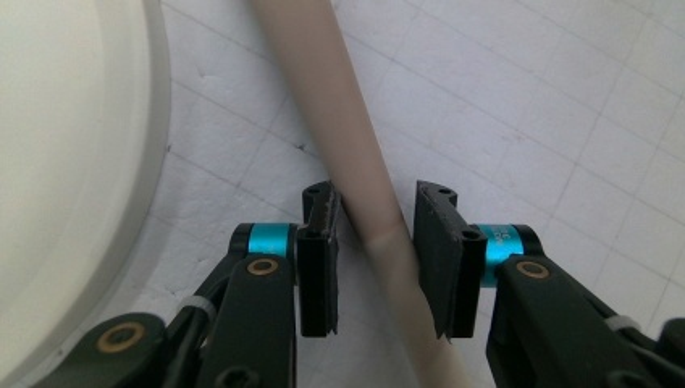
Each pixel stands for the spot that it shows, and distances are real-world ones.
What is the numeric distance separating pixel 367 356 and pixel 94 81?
4.40 inches

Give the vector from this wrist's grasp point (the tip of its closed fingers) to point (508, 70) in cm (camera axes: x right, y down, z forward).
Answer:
(4.5, -4.8, 0.2)

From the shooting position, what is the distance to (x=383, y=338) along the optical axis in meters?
0.110

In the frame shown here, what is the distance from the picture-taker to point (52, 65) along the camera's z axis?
9.3 centimetres

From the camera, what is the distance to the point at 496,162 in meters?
0.115

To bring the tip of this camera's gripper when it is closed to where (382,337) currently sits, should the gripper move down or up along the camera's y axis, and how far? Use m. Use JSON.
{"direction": "down", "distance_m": 0.038}

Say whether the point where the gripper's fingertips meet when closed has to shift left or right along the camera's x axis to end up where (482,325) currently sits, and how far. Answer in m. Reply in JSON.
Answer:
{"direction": "right", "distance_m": 0.031}

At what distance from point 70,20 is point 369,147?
8.8 cm

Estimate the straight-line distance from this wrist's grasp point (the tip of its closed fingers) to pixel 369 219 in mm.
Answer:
28

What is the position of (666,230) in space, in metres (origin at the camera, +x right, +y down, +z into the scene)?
(0.111, 0.012, 0.119)

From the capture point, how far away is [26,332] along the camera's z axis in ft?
0.299

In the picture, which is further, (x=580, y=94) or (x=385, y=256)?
(x=580, y=94)

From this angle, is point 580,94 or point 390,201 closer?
point 390,201

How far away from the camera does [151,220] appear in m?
0.104

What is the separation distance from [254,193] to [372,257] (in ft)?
0.140

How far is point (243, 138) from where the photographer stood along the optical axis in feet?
0.352

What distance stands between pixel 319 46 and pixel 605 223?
0.110 m

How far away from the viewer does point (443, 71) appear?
0.113m

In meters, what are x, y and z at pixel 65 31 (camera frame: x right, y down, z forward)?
(-0.074, -0.044, 0.093)

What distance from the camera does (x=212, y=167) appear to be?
10.6 cm

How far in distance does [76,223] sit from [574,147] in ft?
0.501

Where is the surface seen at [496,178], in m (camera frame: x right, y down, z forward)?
(0.050, -0.005, 0.114)

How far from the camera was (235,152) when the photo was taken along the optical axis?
0.107 meters

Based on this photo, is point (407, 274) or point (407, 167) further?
point (407, 167)
